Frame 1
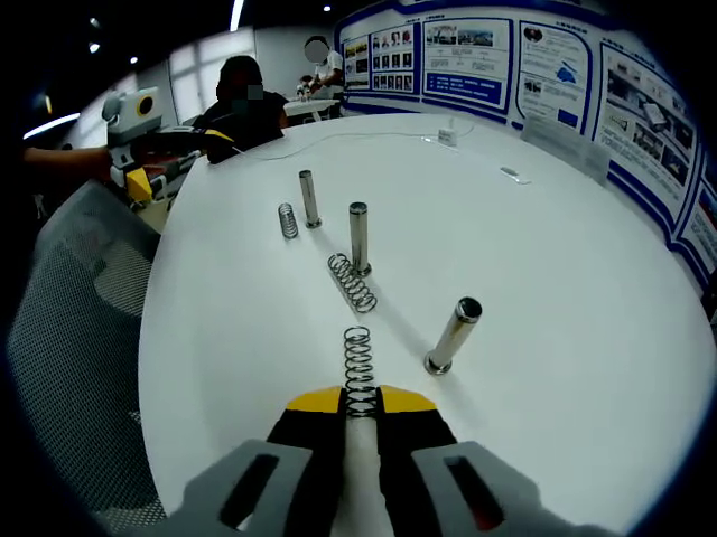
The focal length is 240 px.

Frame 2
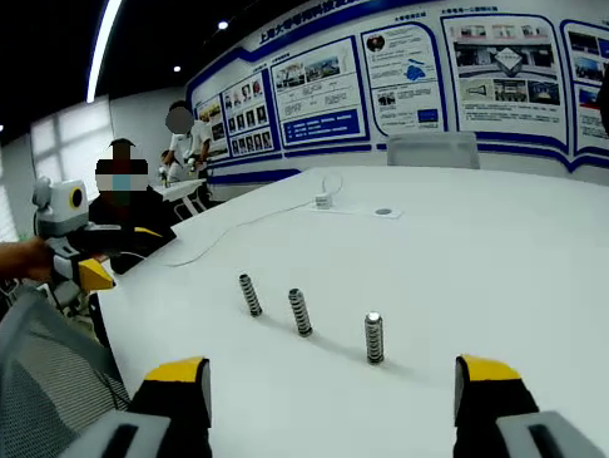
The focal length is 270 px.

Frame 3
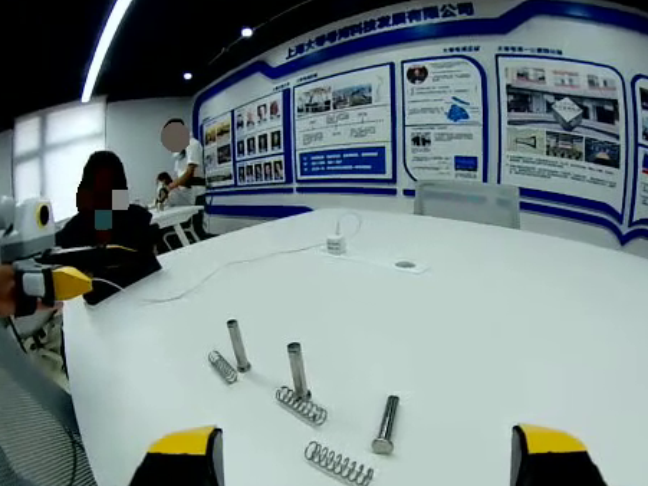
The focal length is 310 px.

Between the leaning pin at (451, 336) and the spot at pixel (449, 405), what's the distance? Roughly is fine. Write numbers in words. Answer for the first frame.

five centimetres

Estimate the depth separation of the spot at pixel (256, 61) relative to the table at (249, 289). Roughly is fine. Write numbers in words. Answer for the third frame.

two hundred sixty-eight centimetres

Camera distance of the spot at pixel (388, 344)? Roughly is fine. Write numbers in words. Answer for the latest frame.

thirty-three centimetres

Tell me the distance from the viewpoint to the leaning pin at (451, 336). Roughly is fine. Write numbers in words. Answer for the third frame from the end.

ten centimetres

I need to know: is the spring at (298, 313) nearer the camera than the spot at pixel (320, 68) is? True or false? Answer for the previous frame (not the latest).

true

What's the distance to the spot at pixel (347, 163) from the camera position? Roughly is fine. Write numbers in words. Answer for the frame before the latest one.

two hundred sixty-three centimetres

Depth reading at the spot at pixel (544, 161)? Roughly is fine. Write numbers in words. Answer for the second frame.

one hundred thirty-five centimetres

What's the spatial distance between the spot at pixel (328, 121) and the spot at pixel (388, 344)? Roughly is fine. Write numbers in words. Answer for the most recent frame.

two hundred seventy-two centimetres

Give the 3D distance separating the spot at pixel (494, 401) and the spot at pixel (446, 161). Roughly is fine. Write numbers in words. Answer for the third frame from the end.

forty centimetres

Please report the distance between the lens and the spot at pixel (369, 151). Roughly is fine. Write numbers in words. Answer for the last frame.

two hundred fifty-two centimetres

